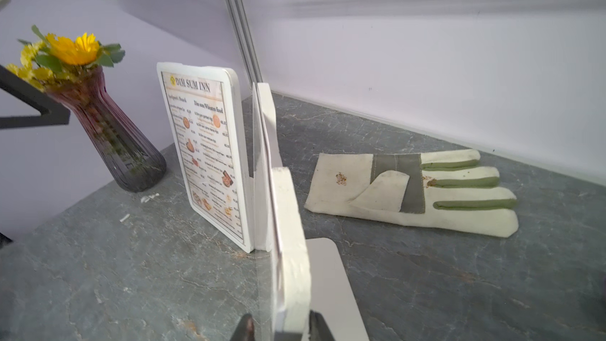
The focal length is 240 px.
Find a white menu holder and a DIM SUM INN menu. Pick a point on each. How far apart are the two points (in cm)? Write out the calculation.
White menu holder: at (333, 303), depth ≈ 26.7 cm
DIM SUM INN menu: at (207, 126), depth ≈ 28.7 cm
Gap across the image ≈ 23.7 cm
Depth gap = 28.7 - 26.7 = 2.0 cm
Total distance = √(gap across the image² + depth gap²) = √(23.7² + 2.0²) = 23.8 cm
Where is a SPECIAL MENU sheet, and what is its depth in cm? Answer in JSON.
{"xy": [192, 93], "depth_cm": 28.2}
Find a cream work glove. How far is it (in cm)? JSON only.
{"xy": [419, 189], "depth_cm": 33.6}
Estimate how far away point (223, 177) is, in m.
0.31
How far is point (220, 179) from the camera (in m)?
0.31
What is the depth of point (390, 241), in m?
0.30
